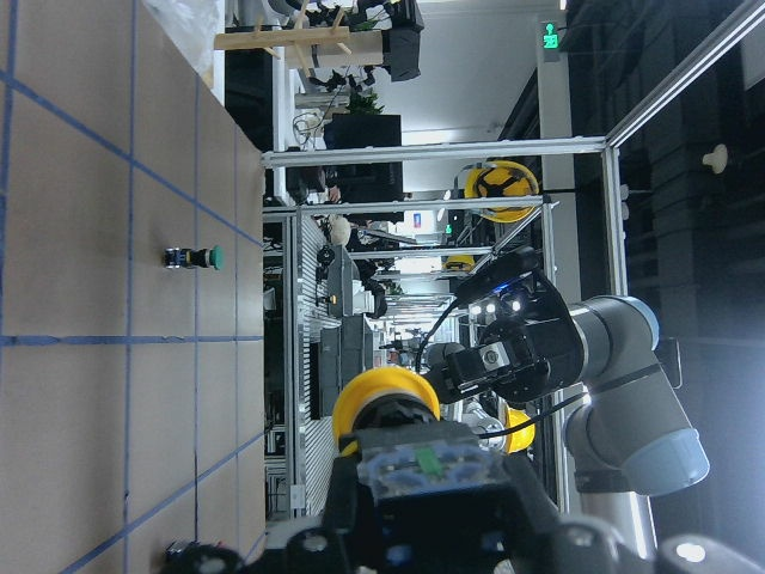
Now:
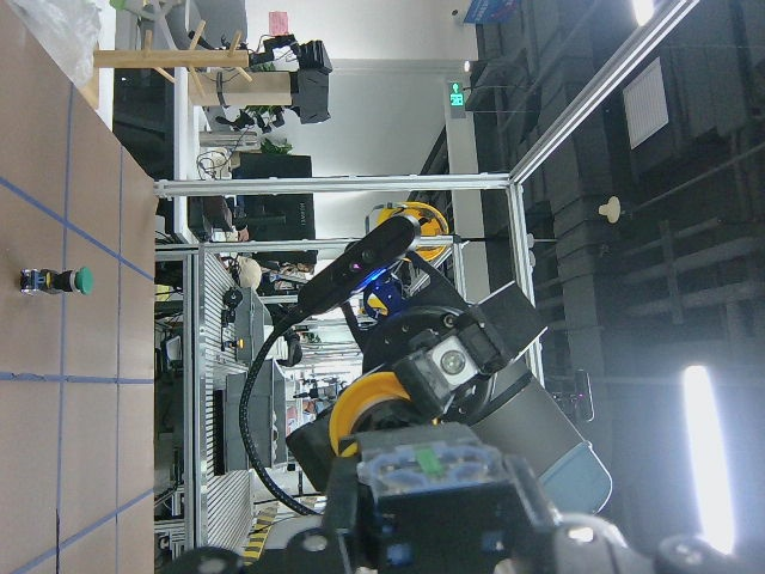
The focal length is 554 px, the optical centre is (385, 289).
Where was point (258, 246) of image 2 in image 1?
[351, 208]
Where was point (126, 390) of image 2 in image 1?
[242, 346]
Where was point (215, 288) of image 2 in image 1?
[311, 247]
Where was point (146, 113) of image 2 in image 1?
[248, 79]
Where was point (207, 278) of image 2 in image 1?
[304, 238]
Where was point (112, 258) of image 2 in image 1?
[230, 230]
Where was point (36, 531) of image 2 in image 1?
[182, 466]
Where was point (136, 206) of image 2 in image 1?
[247, 178]
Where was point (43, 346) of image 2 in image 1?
[183, 313]
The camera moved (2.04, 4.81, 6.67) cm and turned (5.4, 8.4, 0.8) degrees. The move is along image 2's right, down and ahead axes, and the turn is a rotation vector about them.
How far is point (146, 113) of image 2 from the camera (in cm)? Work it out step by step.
In image 1: (248, 79)
Lens distortion: small
Corrected for the turn = (248, 79) rotated by (-5.4, -8.4, -0.8) degrees = (161, 131)
Disparity in y = 131 - 113 = 18 px
Pixels from centre = 131 - 289 = -158 px
Depth = (focal length * move down - pixels from centre * move ahead) / disparity = (554 * 4.81 - (-158) * 6.67) / 18 = (2664.74 - (-1053.86)) / 18 = 3718.6 / 18 = 206.6 cm
